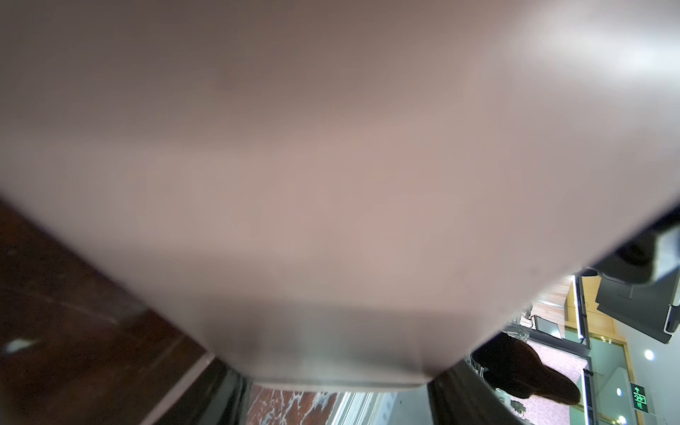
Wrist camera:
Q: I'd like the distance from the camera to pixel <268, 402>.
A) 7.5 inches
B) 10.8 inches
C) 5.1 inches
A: C
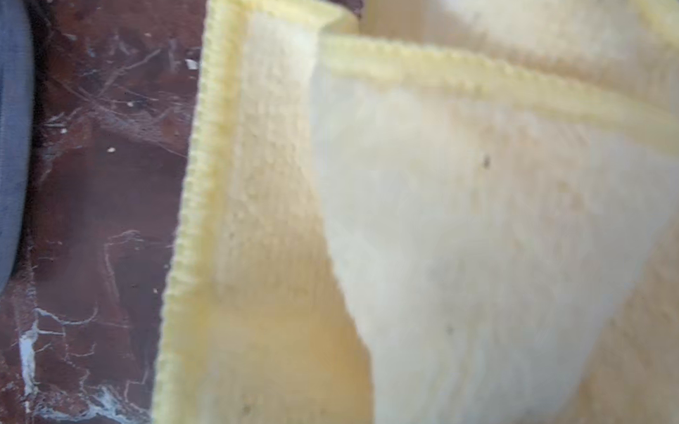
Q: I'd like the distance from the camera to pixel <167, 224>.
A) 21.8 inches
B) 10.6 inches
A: B
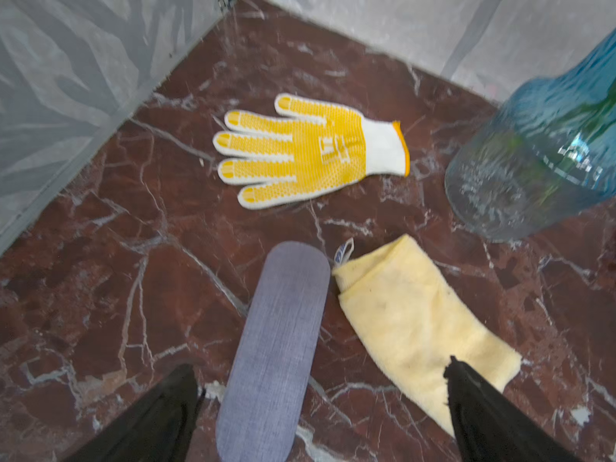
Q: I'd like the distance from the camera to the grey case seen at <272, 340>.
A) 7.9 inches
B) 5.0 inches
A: A
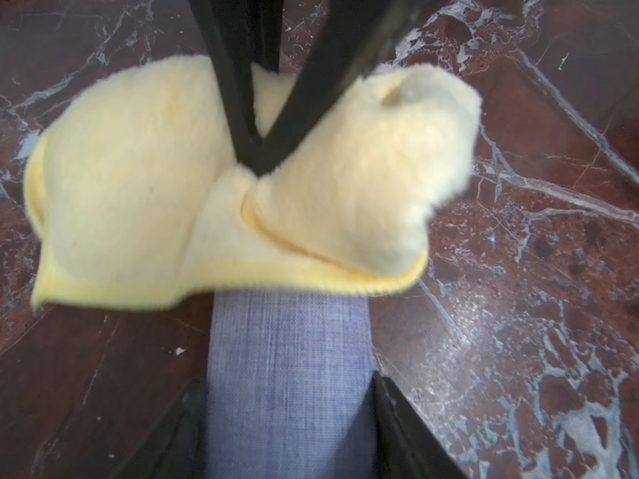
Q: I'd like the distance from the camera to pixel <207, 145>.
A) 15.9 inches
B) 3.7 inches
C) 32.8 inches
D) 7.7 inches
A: B
